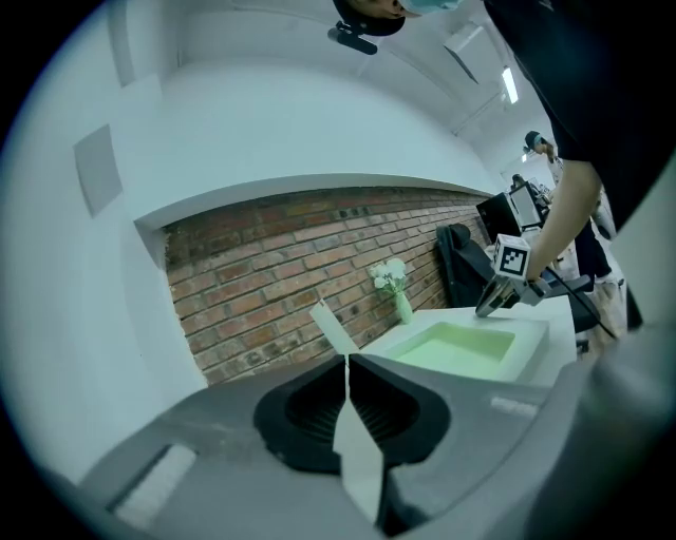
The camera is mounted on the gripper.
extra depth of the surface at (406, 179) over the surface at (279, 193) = 24.8 centimeters.
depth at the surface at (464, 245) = 78.1 centimeters.
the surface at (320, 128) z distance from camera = 58.1 centimeters.
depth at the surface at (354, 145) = 64.0 centimeters.
